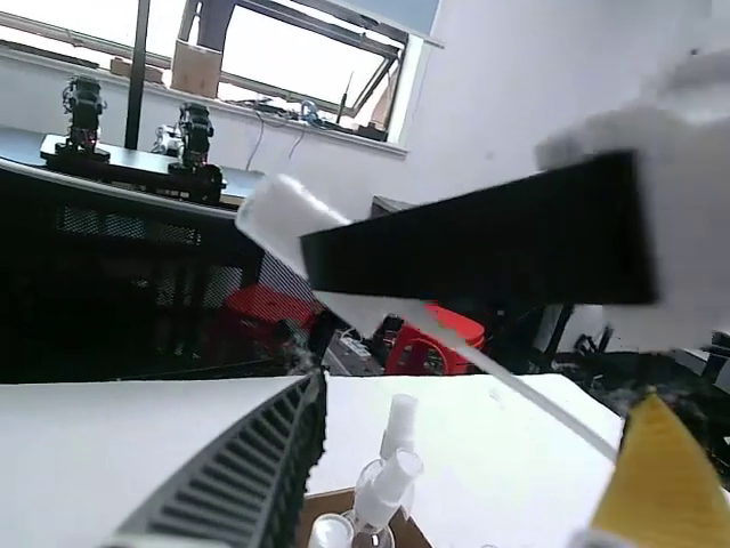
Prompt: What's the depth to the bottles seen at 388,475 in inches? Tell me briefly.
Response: The bottles seen at 388,475 sits about 11.2 inches away.

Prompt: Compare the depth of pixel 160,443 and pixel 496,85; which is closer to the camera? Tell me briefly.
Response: It's pixel 160,443.

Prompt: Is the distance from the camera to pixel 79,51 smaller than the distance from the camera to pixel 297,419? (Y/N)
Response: N

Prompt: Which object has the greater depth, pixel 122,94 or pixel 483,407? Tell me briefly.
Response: The farther one is pixel 122,94.

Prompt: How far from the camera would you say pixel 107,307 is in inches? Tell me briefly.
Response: Roughly 25.2 inches.

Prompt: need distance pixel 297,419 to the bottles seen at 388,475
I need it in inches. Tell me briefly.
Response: Around 7.7 inches.

